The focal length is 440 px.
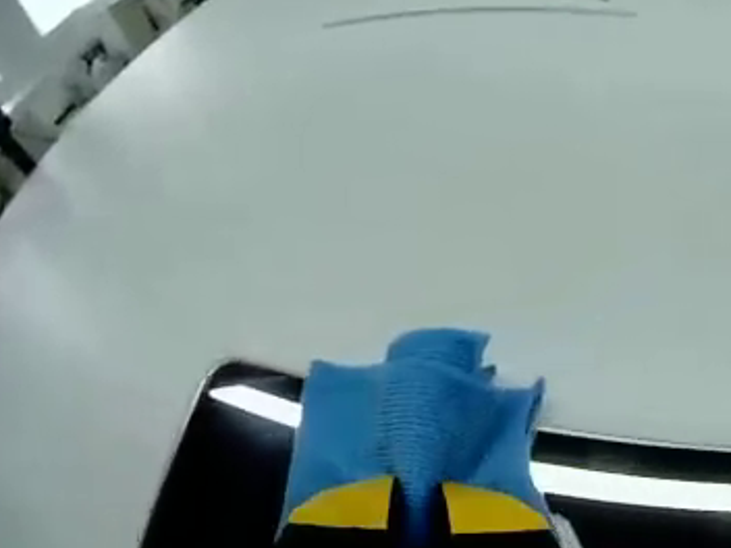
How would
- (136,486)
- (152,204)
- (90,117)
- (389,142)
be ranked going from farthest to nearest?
(90,117), (152,204), (389,142), (136,486)

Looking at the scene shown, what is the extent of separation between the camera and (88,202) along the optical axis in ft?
1.136

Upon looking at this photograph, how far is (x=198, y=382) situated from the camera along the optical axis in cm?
18.9

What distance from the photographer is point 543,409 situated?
0.446 feet

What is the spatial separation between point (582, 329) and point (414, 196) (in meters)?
0.104

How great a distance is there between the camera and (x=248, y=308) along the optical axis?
205mm

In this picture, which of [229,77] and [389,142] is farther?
[229,77]

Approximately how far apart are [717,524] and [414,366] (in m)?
0.113

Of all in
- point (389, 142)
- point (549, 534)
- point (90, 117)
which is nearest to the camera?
point (549, 534)

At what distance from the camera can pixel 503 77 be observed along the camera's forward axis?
9.90 inches

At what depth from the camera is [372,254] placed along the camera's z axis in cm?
19.9

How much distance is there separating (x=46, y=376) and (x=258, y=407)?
0.611ft

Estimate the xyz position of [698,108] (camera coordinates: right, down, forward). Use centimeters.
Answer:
(19.3, -10.0, 18.9)

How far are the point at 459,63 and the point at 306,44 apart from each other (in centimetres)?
17.4

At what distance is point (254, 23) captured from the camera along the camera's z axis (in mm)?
484

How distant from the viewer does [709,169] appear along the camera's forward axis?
0.166 metres

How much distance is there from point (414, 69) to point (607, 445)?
0.267 m

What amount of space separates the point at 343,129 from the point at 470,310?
0.505 feet

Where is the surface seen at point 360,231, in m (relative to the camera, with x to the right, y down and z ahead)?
(-0.002, -0.020, 0.209)

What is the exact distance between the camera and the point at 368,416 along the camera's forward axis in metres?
0.116

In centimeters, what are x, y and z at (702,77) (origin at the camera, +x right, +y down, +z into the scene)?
(21.8, -13.2, 20.3)

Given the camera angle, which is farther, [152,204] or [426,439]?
[152,204]

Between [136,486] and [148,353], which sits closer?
[136,486]
